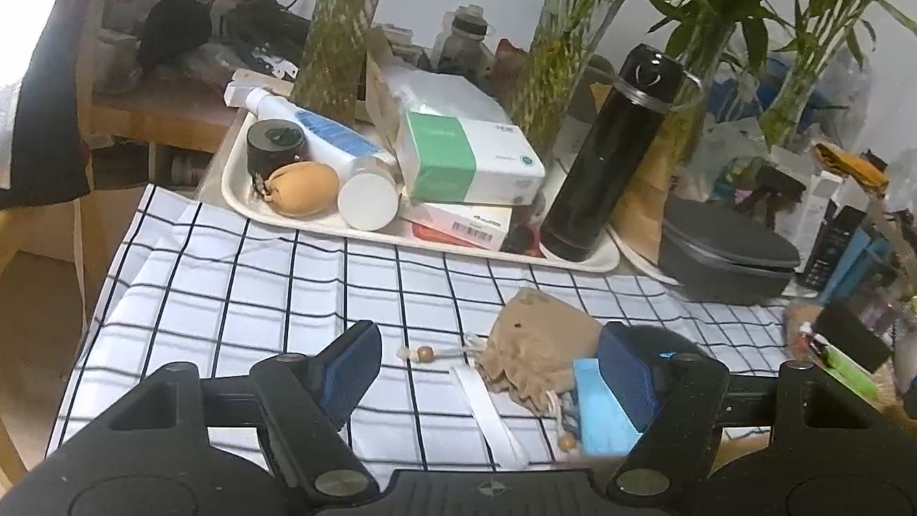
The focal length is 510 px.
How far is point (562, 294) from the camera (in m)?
0.49
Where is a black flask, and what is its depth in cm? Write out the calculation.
Location: (598, 169)
Endpoints: (584, 141), (636, 168)
Span in pixels = sqrt((636 - 584)**2 + (168 - 141)**2) = 59 px
Physical span ~ 5.9 cm
Depth = focal length * physical span / span in pixels = 510 * 5.9 / 59 = 51.0 cm
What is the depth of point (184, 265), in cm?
33.0
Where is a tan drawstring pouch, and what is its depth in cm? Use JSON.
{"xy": [540, 347], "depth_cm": 37.2}
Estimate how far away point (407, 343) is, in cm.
36.2
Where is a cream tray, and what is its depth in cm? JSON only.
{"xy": [248, 203], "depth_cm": 41.2}
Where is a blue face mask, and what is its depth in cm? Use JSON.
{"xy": [598, 416], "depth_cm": 32.0}
